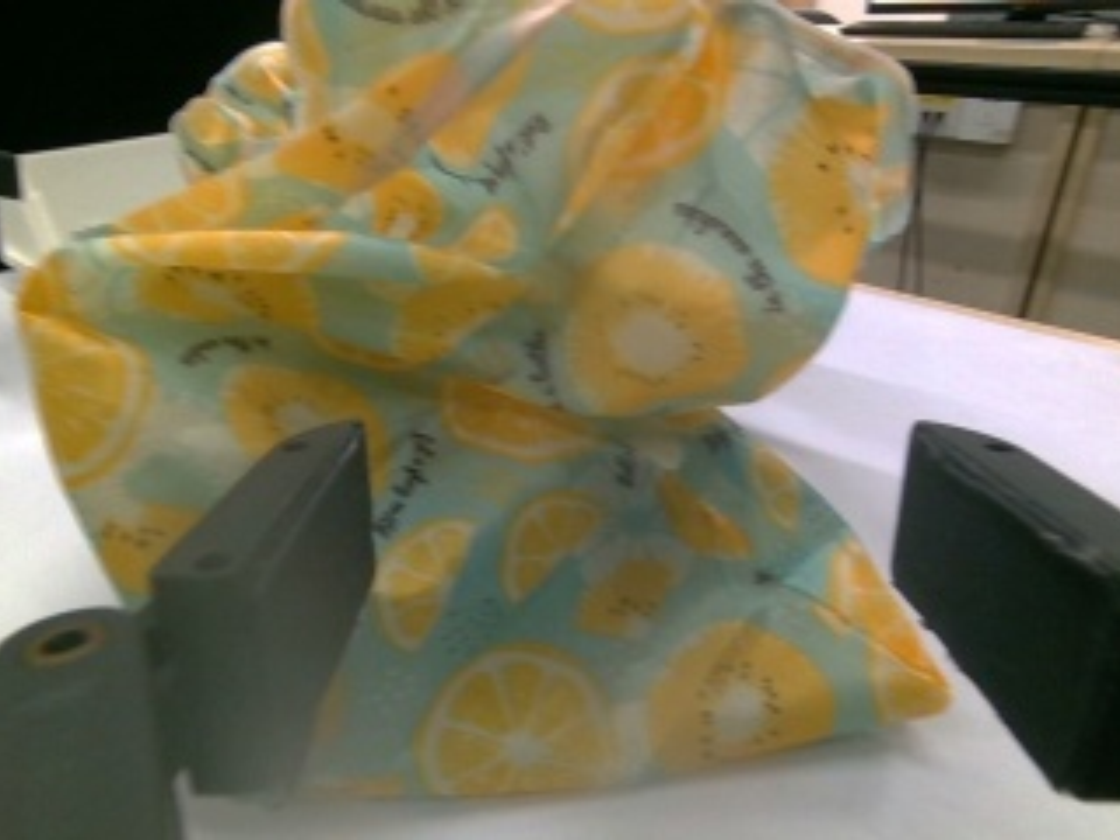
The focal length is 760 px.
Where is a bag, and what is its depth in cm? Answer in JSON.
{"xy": [526, 404], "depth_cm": 19.3}
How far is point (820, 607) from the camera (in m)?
0.208
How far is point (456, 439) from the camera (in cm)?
19.2
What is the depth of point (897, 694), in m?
0.201
